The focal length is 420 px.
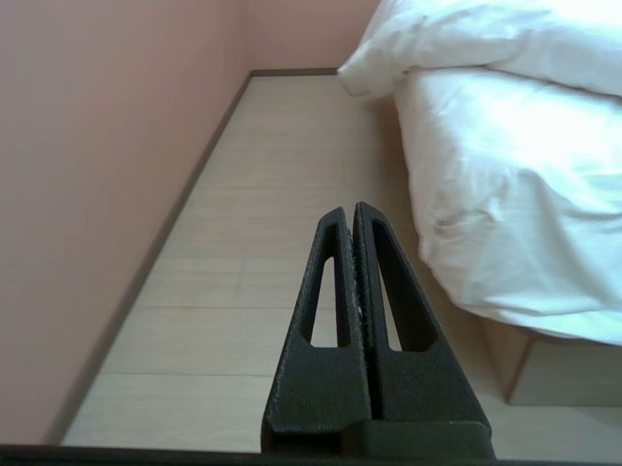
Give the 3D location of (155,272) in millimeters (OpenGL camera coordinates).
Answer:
(-440, -111, -1194)

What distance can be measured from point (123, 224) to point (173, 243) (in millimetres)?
236

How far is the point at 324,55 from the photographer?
103.56 inches

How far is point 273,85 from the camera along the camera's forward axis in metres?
2.510

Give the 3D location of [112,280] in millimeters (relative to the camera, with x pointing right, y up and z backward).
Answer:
(-476, -114, -1012)

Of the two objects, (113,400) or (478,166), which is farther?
(113,400)

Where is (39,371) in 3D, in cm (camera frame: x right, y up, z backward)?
(-49.4, -25.3, -76.2)

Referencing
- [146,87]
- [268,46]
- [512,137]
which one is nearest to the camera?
[512,137]

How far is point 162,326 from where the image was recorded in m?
1.035

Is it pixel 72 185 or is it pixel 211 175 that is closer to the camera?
pixel 72 185

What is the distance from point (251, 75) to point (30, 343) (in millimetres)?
2216

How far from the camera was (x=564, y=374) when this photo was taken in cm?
75.0

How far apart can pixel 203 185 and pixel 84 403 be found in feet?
2.905

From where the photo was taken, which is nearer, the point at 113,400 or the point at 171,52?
the point at 113,400

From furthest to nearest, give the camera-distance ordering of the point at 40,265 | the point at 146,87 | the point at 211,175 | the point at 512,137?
the point at 211,175, the point at 146,87, the point at 40,265, the point at 512,137

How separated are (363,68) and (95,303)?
2.619 ft

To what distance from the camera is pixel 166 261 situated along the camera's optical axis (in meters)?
1.228

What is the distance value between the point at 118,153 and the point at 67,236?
0.940ft

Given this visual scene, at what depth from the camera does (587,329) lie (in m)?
0.574

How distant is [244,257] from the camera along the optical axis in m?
1.230

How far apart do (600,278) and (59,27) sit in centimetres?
103.6

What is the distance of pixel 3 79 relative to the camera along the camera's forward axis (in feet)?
2.278

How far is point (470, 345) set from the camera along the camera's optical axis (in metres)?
0.944
